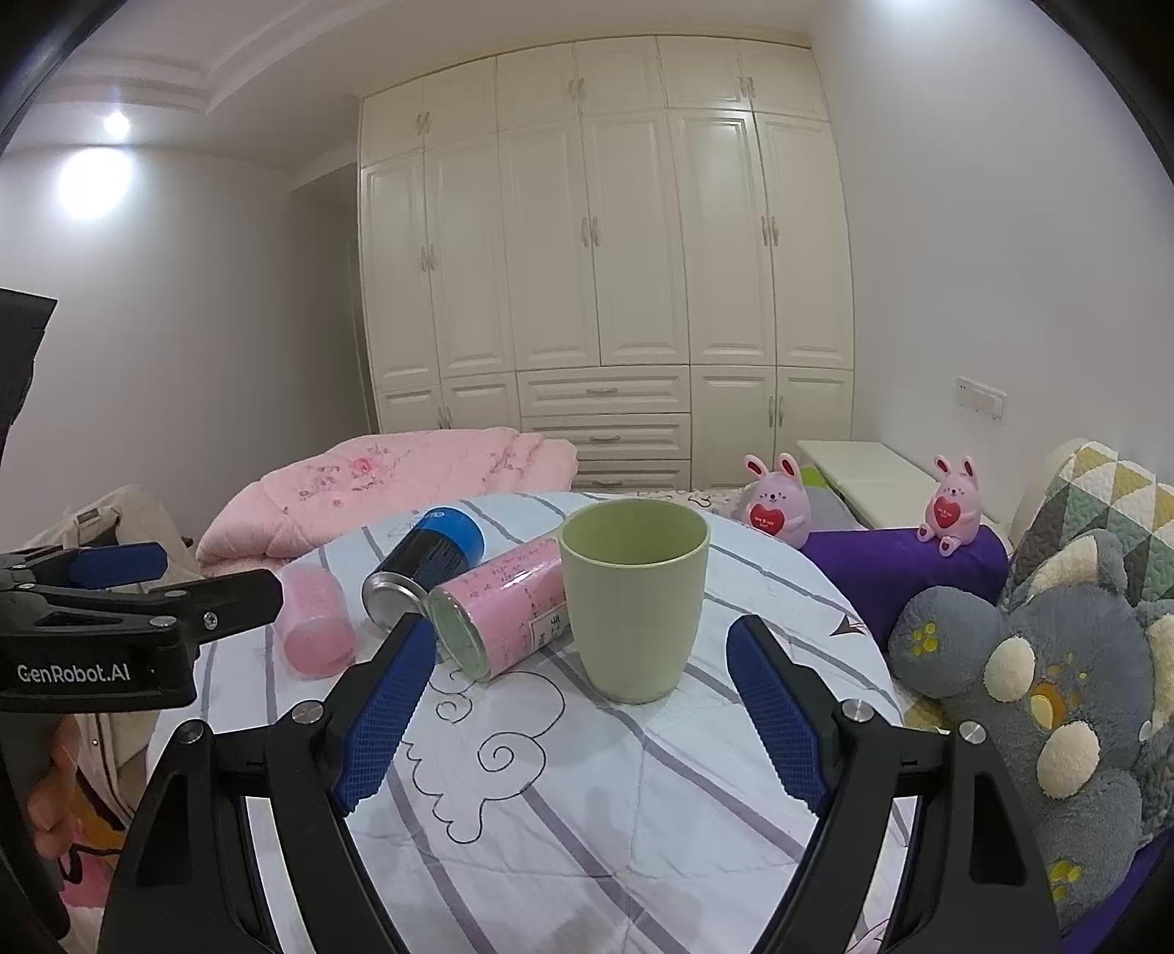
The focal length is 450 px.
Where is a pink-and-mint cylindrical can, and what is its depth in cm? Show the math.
Position in the image: (499, 610)
Edges: (485, 563), (529, 655)
Size in pixels = √((529 - 485)² + (655 - 563)²) = 102 px
True size ≈ 6.2 cm
Depth = focal length · true size / size in pixels = 450 · 6.2 / 102 = 27.4 cm
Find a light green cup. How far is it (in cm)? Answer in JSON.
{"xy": [637, 621], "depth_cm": 20.8}
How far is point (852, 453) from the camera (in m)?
1.42
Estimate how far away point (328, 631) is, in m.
0.26
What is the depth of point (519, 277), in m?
1.84
